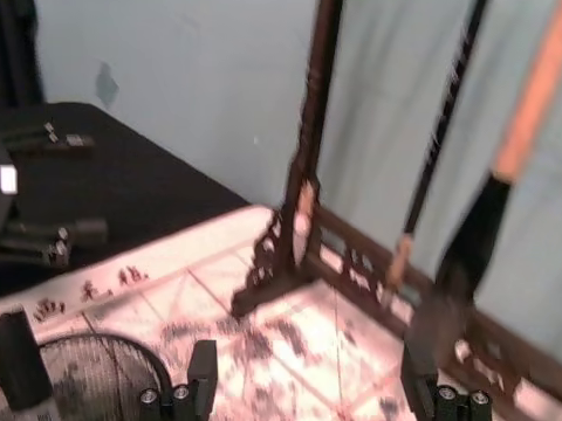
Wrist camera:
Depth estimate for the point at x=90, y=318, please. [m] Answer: Approximately 0.392 m.
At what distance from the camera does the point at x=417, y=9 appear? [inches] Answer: Its depth is about 14.1 in.
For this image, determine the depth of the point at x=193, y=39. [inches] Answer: That's 22.4 in.
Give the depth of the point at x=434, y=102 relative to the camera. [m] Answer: Estimated at 0.369 m.
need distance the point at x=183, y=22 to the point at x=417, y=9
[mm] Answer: approx 325 mm
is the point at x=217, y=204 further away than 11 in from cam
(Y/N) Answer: Y
